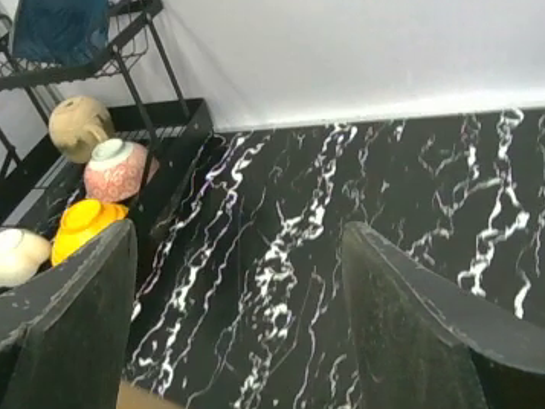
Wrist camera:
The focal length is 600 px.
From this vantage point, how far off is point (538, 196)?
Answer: Roughly 609 mm.
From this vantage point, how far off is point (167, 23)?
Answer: Roughly 842 mm.
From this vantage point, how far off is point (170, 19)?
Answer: Roughly 835 mm.
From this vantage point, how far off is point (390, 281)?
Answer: Roughly 105 mm.
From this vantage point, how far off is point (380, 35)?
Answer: Roughly 743 mm.
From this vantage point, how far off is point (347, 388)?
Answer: Roughly 530 mm.
